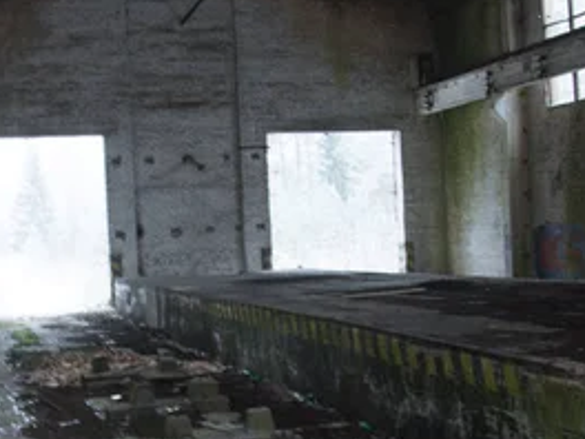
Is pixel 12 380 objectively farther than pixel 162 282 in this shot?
No

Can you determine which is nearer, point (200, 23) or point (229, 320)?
point (229, 320)

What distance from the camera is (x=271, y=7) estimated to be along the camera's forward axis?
730 inches

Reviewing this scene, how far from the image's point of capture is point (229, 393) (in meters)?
7.73

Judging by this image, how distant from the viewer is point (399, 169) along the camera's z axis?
758 inches

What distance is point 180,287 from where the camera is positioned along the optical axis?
1258 cm

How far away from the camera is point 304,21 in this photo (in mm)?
18752

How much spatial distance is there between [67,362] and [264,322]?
2.54 m

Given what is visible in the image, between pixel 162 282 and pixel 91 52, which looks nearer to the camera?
pixel 162 282

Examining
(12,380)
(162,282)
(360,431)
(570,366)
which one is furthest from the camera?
(162,282)

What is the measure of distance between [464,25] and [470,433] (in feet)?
49.4

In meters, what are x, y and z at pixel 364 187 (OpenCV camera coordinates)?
(3.08, -1.39, 38.02)

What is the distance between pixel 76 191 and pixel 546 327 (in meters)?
34.7

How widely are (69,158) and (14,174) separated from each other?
2.82 meters

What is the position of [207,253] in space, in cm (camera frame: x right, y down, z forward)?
(-180, 72, 1805)

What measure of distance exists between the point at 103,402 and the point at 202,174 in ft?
36.5

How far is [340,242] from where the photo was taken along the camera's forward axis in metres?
36.3

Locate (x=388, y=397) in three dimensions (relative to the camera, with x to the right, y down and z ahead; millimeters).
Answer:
(642, 1205, 5906)

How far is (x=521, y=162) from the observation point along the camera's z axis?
55.4 feet

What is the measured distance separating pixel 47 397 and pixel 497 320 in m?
3.94

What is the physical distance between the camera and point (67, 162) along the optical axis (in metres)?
38.3

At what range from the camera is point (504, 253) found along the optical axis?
57.7 feet

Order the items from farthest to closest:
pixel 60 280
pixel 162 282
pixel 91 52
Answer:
1. pixel 60 280
2. pixel 91 52
3. pixel 162 282
